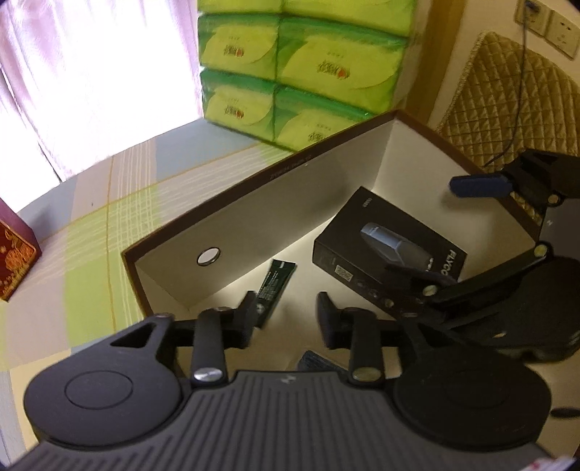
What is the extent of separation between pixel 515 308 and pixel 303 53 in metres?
0.275

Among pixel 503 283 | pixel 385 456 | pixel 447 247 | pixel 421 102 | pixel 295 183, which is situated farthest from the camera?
pixel 421 102

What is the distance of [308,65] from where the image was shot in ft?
0.784

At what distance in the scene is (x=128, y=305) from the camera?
23.4cm

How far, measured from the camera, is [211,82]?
0.316 meters

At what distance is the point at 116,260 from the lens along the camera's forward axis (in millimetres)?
259

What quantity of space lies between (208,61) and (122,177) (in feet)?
0.652

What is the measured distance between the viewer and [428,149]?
0.676ft

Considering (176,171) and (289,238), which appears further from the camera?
(176,171)

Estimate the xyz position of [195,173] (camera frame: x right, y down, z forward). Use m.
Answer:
(-0.118, -0.076, 0.325)

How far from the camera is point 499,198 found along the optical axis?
0.166 m

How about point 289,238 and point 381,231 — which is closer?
point 381,231

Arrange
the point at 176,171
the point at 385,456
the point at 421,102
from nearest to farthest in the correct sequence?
the point at 385,456 < the point at 176,171 < the point at 421,102

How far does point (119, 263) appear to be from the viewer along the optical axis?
0.258 m

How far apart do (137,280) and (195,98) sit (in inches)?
48.04

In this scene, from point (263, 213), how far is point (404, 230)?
125mm

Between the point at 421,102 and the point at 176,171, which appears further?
the point at 421,102

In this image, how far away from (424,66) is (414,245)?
56.3cm

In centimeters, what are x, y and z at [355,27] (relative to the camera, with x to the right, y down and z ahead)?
(6.0, -18.7, 18.8)

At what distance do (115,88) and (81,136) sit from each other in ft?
0.910

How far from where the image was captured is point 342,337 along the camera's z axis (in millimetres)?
96

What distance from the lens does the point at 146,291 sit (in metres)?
0.136

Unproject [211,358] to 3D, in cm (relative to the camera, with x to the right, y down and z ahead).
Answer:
(-2.1, 3.4, 6.7)
